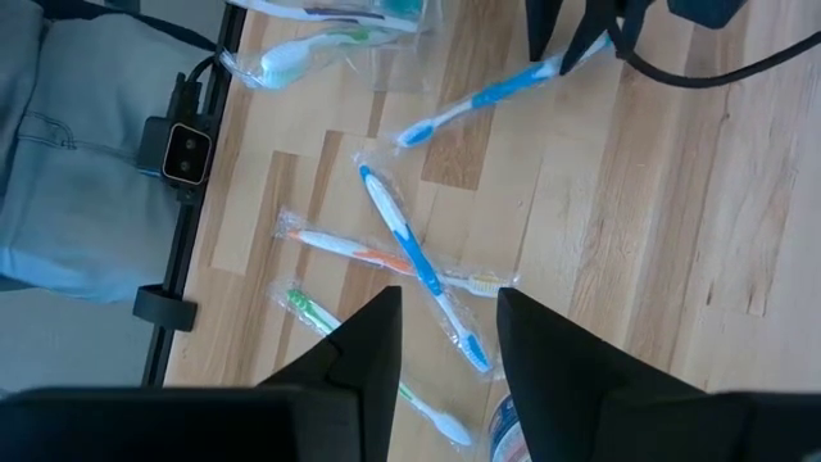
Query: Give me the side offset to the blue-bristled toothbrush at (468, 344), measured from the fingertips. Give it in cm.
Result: 3.2 centimetres to the right
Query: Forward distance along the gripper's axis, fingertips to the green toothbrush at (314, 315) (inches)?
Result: roughly 7.9 inches
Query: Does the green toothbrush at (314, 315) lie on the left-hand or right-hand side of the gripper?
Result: left
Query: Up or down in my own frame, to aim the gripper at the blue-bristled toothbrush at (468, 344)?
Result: down
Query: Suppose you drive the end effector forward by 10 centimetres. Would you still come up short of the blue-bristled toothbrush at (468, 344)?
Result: yes
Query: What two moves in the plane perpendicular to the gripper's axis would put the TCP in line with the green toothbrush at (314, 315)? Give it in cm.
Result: 9.0 centimetres to the left; 12.9 centimetres down
